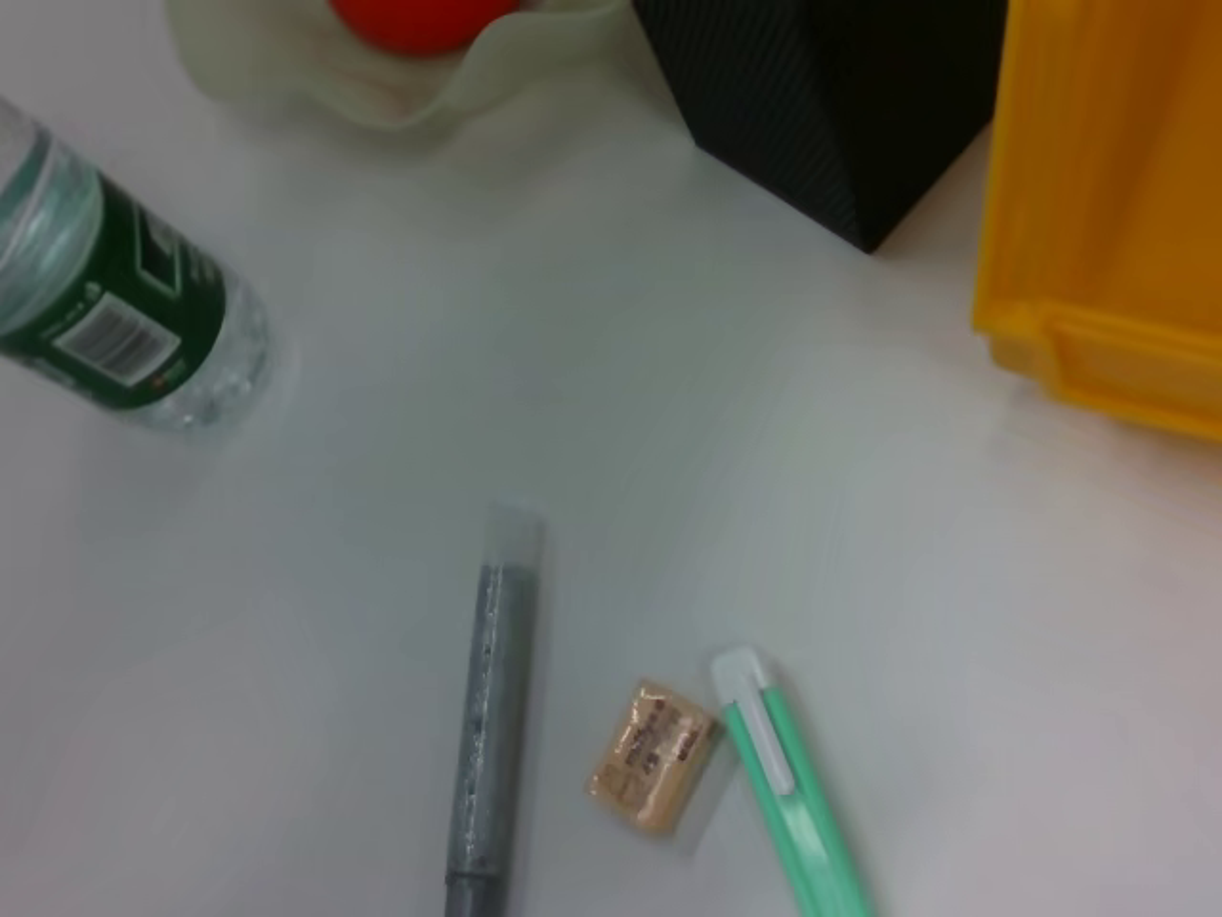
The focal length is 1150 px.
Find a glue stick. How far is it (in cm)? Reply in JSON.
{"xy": [487, 717], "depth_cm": 30.4}
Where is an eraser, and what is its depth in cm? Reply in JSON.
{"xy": [653, 755], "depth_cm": 28.7}
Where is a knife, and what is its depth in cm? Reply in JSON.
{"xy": [793, 805], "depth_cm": 27.3}
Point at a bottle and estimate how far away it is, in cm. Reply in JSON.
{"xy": [115, 287], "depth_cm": 31.9}
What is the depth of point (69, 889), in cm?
33.9
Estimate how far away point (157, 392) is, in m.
0.35
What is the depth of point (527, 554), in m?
0.33
